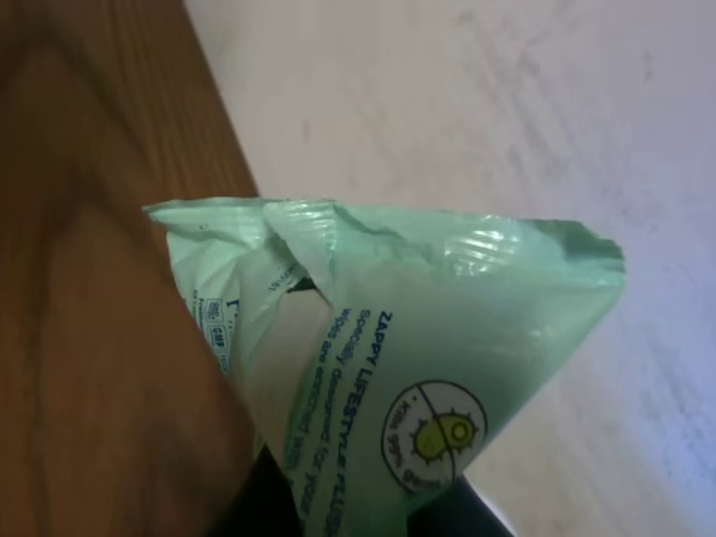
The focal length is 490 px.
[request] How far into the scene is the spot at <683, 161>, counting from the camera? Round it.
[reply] roughly 0.16 meters
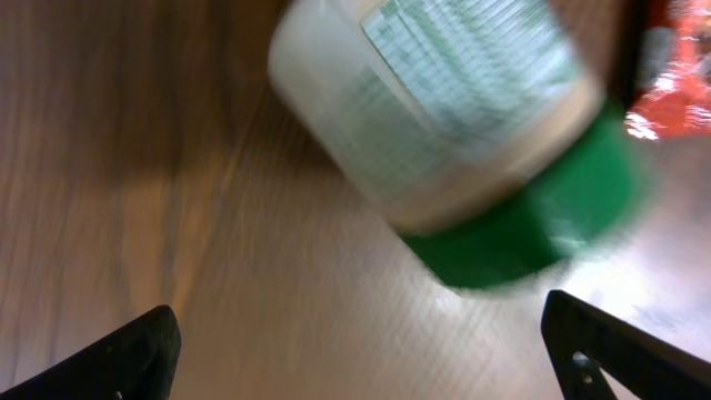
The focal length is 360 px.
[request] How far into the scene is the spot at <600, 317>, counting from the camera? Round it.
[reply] roughly 0.08 meters
